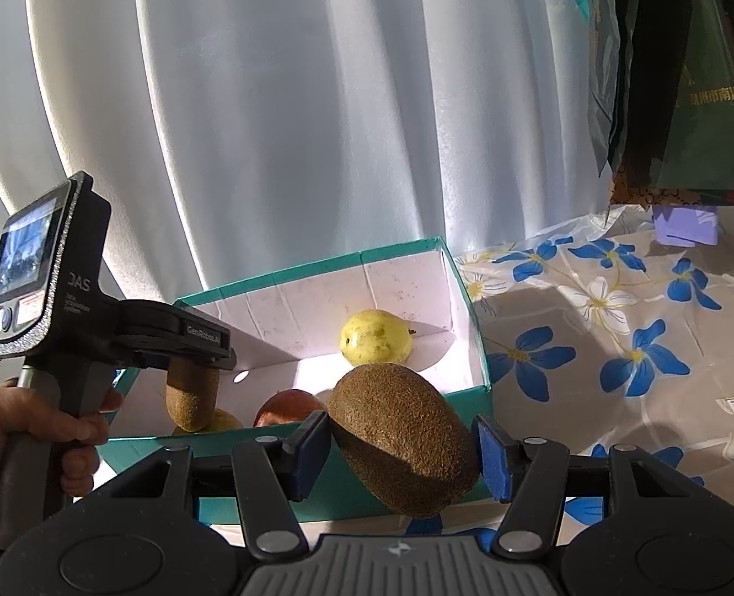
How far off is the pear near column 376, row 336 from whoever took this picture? 36.8 centimeters
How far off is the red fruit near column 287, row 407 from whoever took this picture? 30.0 centimeters
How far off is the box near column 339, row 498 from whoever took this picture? 24.9 centimeters
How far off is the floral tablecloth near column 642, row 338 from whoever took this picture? 32.9 centimeters
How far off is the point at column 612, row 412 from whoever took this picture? 27.5 centimeters
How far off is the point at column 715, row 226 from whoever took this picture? 29.6 centimeters
